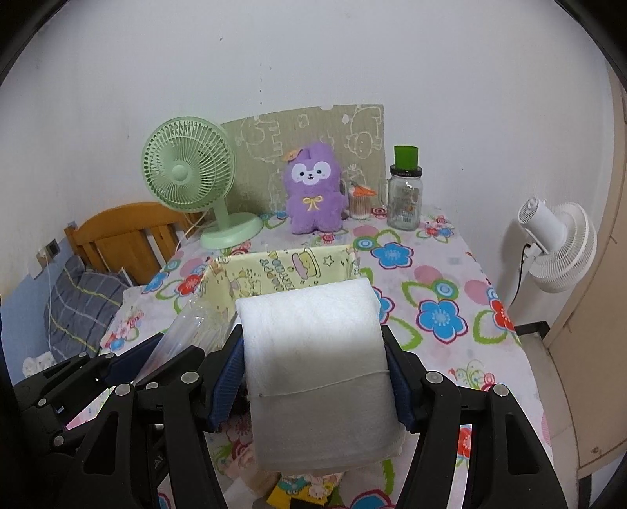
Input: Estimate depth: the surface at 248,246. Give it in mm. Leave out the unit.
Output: 543
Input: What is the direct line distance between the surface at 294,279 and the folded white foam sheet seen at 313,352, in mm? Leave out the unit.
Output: 245
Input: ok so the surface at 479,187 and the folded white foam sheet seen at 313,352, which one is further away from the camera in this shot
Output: surface at 479,187
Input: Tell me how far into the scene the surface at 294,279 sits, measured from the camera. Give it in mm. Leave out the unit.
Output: 337
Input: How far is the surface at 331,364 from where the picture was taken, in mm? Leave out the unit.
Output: 90
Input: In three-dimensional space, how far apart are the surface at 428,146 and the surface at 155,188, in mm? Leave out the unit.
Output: 667
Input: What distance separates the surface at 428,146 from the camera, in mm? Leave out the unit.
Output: 518
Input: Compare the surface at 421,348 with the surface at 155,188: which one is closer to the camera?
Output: surface at 421,348
